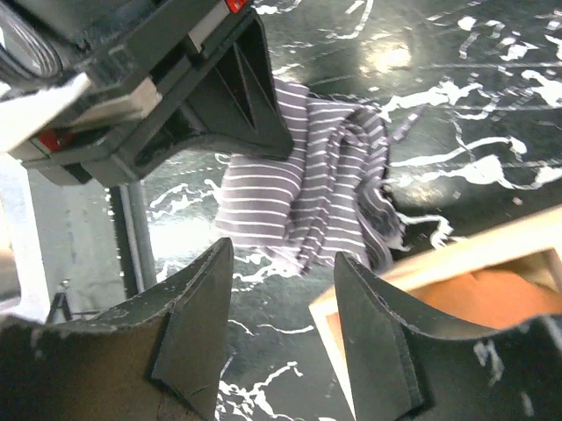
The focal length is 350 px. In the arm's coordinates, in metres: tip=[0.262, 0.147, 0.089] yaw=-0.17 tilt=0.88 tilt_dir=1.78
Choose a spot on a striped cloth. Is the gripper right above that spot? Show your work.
Striped cloth: pixel (314, 205)
Where the gripper would land: (329, 237)
Error right in the image ≈ -0.007 m
Error up in the image ≈ 0.020 m
Image right, in the arm's axes = (cos(yaw), sin(yaw)) = (cos(-0.17), sin(-0.17)) = (0.986, -0.169)
Image up, in the arm's axes = (-sin(yaw), cos(yaw)) = (0.169, 0.986)
Move = error right × image right + error up × image up = -0.007 × (0.986, -0.169) + 0.020 × (0.169, 0.986) = (-0.004, 0.021) m
Goal = tip + move = (0.262, 0.147) + (-0.004, 0.021) = (0.258, 0.168) m
Length of the move = √((-0.004)² + 0.021²) = 0.021 m
Lined up (within 0.02 m)? 0.021 ≥ 0.02, so no
